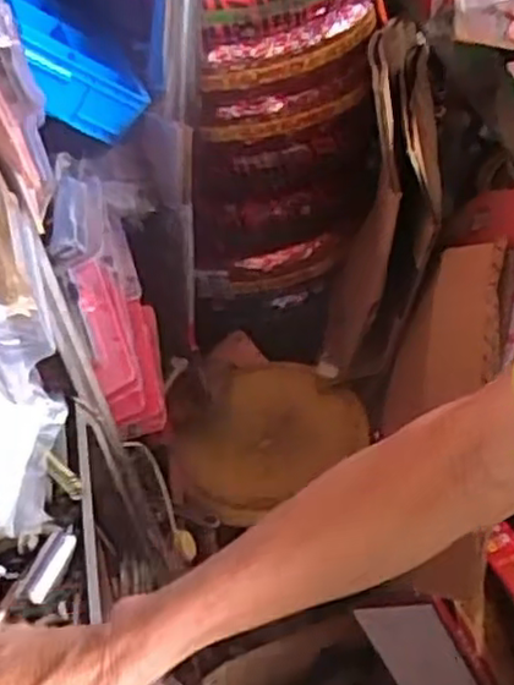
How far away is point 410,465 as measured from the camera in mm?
397

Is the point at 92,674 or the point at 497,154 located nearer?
the point at 92,674

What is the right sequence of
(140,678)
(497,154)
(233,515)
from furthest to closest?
(497,154) > (233,515) > (140,678)

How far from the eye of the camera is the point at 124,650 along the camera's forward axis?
0.392 m

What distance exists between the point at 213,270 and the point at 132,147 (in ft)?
1.148

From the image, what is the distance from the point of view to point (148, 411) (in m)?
0.839

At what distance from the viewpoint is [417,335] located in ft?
3.704

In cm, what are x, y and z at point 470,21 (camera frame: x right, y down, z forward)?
(31.7, -47.7, 114.8)

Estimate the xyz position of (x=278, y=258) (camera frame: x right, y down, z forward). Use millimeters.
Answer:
(43, -151, 1454)

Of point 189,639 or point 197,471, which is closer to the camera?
point 189,639

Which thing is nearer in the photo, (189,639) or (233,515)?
(189,639)

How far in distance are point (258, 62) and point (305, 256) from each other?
0.351 metres

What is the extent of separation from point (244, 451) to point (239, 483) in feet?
0.161

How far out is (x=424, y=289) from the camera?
1.116 metres

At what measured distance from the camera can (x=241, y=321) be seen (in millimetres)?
1544

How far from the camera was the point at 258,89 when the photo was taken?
127.9cm

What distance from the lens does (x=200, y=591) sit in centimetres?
39.7

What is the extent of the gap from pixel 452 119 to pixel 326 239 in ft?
1.012

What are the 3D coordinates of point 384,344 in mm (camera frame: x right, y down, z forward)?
(187, 2, 1148)

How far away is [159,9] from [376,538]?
1.011 metres

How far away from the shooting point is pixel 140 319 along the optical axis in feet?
3.135

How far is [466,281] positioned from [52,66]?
1.971 feet

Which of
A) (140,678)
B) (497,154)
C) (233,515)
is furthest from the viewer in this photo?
(497,154)
